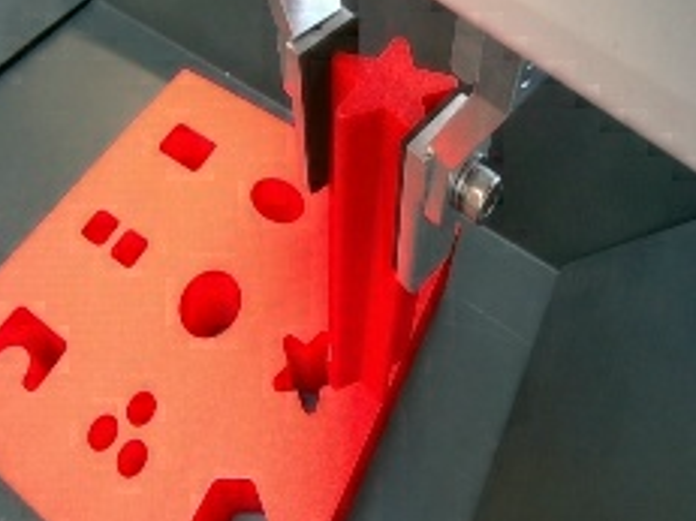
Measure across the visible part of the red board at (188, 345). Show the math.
True size: about 22.8 cm
Edge pixels: (56, 212), (345, 502)
Size in the image = sqrt((345 - 56)^2 + (502 - 212)^2) = 409 px
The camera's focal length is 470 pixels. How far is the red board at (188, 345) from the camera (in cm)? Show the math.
Distance from the camera = focal length * true size / size in the image = 470 * 22.8 / 409 = 26.2 cm
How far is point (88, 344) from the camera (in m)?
0.260
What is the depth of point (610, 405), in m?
0.250
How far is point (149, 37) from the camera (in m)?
0.453
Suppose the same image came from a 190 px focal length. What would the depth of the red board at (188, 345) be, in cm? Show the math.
Distance from the camera = focal length * true size / size in the image = 190 * 22.8 / 409 = 10.6 cm
